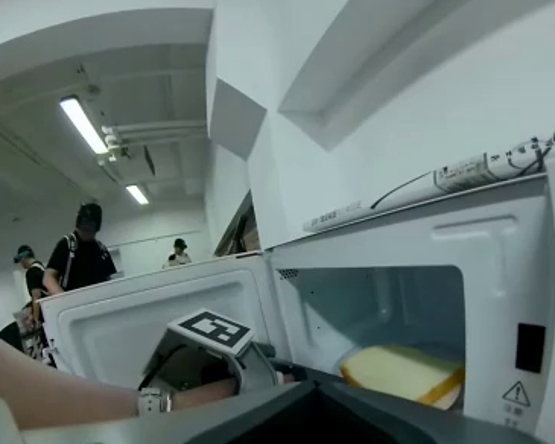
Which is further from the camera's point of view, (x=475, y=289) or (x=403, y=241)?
(x=403, y=241)

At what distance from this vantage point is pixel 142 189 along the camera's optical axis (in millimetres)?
4828

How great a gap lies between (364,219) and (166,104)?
3.55 meters

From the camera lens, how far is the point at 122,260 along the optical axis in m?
4.71

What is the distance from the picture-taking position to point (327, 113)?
0.78 meters

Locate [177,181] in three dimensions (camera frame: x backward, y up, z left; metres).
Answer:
(-4.898, 0.881, 2.104)

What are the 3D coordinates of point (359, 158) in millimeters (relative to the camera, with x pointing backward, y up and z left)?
(-651, 192, -232)

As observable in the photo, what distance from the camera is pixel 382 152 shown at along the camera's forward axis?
1.843ft

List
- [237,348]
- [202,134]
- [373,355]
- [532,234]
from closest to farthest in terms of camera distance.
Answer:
[532,234] < [237,348] < [373,355] < [202,134]

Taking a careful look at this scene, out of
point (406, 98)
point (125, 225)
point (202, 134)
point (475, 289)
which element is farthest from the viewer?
point (125, 225)

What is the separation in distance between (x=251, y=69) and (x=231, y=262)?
75.1 centimetres

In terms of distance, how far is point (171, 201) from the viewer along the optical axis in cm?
508.7

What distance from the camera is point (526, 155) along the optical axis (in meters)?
0.06

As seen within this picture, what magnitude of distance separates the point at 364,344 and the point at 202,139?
3909mm

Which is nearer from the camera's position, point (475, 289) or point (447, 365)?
point (475, 289)

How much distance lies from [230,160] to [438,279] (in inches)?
73.91

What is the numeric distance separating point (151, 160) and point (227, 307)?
4.32 meters

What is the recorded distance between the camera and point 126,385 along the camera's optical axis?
0.27 meters

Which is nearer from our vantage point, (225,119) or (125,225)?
(225,119)

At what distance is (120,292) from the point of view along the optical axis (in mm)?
289

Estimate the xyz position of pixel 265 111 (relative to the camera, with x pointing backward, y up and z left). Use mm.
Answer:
(-796, 380, 49)

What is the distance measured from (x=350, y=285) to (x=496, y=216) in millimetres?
365

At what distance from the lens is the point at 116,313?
0.930 feet
